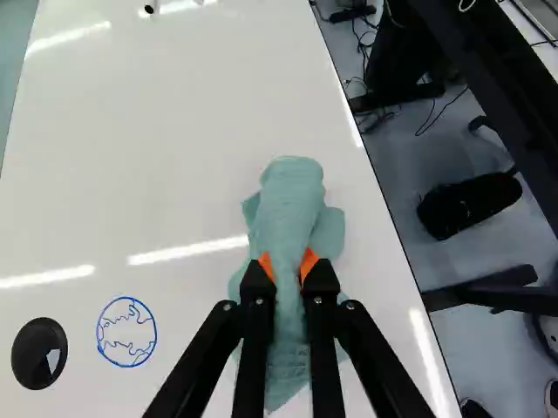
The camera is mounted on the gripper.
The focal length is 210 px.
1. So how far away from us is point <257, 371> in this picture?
It's about 9.0 centimetres away.
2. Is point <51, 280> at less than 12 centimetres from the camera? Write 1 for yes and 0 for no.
0
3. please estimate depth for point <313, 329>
That's 10.9 centimetres.
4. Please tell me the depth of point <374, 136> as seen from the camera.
That's 122.0 centimetres.
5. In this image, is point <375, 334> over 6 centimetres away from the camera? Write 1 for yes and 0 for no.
1
